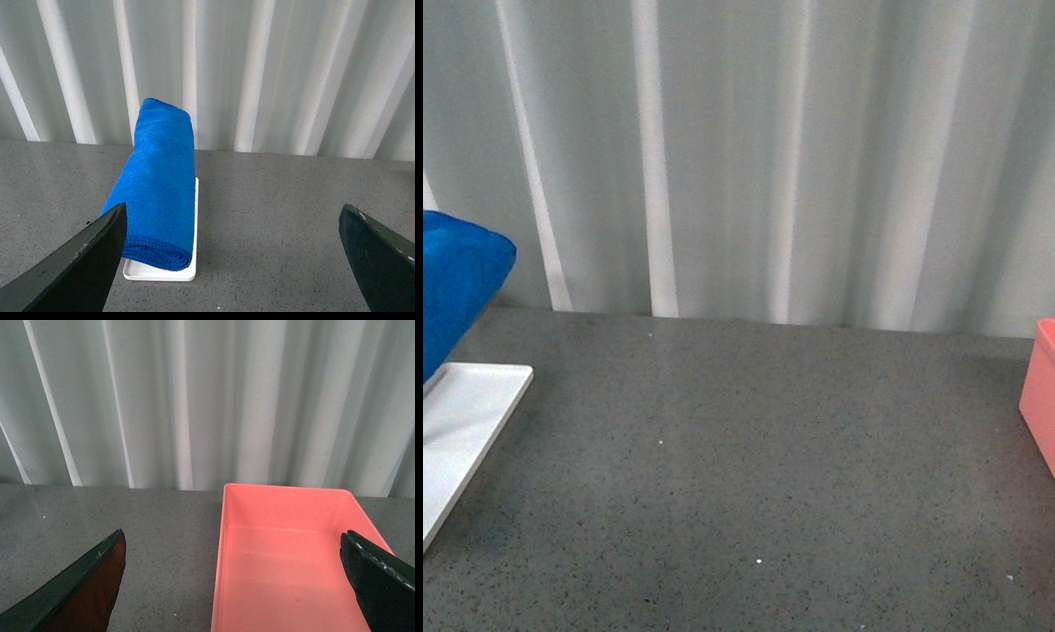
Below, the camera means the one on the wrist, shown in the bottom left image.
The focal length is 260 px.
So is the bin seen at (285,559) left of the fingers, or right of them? right
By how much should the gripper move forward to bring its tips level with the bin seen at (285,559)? 26.3 centimeters
